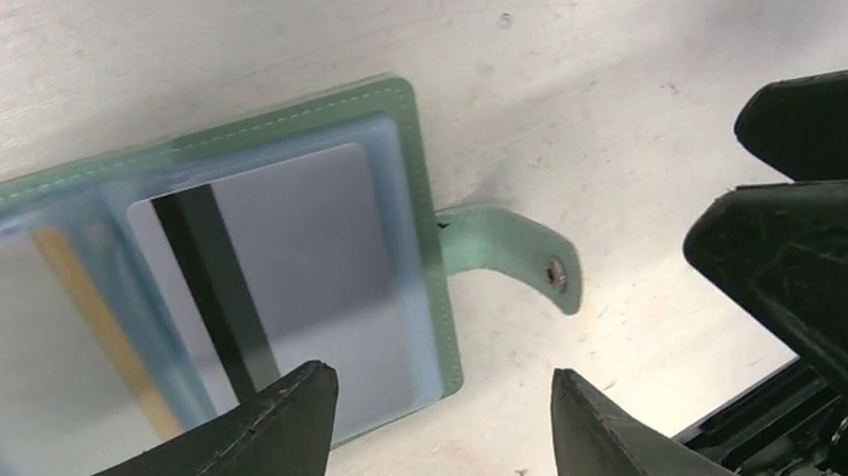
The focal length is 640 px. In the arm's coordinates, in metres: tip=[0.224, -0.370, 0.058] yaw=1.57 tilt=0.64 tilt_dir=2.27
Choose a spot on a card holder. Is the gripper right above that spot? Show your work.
Card holder: pixel (88, 300)
Where the gripper would land: (369, 303)
Gap right in the image ≈ -0.069 m
Gap up in the image ≈ 0.016 m
Image right, in the arm's axes = (cos(yaw), sin(yaw)) = (cos(1.57), sin(1.57)) = (0.001, 1.000)
Image up, in the arm's axes = (-sin(yaw), cos(yaw)) = (-1.000, 0.001)
Move = gap right · image right + gap up · image up = -0.069 · (0.001, 1.000) + 0.016 · (-1.000, 0.001) = (-0.016, -0.069) m
Target = tip + move = (0.224, -0.370) + (-0.016, -0.069) = (0.208, -0.439) m
Distance to move = √((-0.016)² + (-0.069)²) = 0.071 m
Lined up (within 0.02 m)? 0.071 ≥ 0.02, so no
